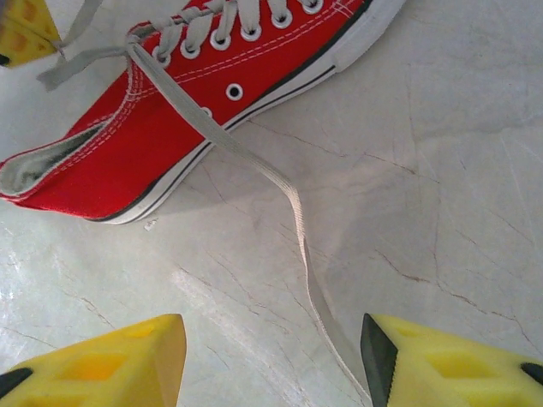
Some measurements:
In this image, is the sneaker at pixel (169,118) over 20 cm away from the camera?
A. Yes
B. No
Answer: B. No
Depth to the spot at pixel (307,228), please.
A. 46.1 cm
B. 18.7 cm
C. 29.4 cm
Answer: B. 18.7 cm
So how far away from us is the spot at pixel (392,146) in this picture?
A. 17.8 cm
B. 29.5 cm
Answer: A. 17.8 cm
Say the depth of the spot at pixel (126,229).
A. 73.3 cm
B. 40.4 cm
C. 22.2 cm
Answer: C. 22.2 cm
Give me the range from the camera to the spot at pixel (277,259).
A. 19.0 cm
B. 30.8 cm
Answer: A. 19.0 cm
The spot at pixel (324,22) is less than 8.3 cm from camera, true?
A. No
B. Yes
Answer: A. No
